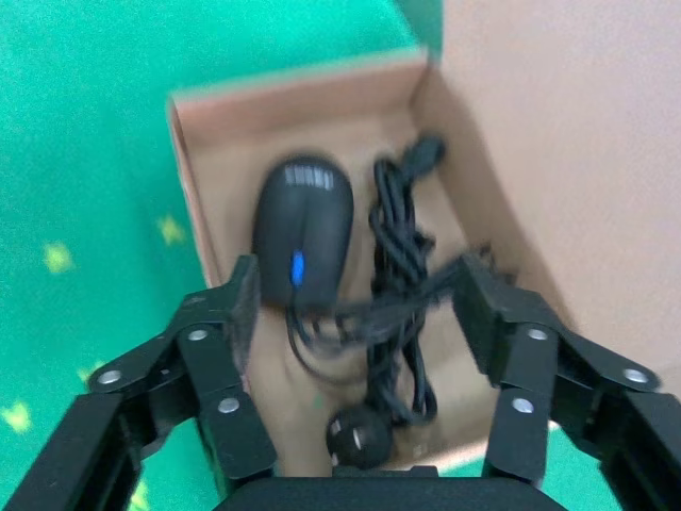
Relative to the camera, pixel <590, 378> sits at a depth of 10.4 centimeters.
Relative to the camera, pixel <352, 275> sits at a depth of 32.5 centimeters.
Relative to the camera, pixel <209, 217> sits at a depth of 32.3 centimeters.
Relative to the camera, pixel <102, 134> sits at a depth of 33.5 centimeters.
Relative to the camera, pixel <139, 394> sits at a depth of 9.7 centimeters.
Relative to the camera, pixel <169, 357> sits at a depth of 10.9 centimeters.
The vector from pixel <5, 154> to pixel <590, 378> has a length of 36.6 centimeters.
